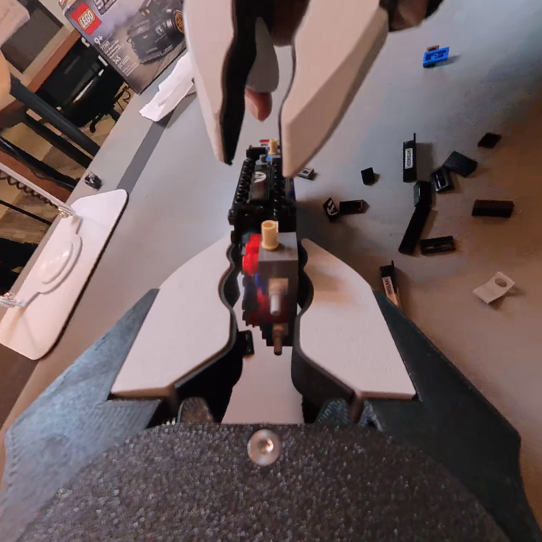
Prompt: Which has more distance from the camera: the grey table located at x=178, y=204 or the surface at x=217, y=371?
A. the grey table located at x=178, y=204
B. the surface at x=217, y=371
Response: A. the grey table located at x=178, y=204

Prompt: Say the depth of the surface at x=172, y=11.
A. 45 centimeters
B. 24 centimeters
Response: A. 45 centimeters

Prompt: Need depth of the surface at x=147, y=247 from the camera.
A. 45 centimeters
B. 29 centimeters
Response: B. 29 centimeters

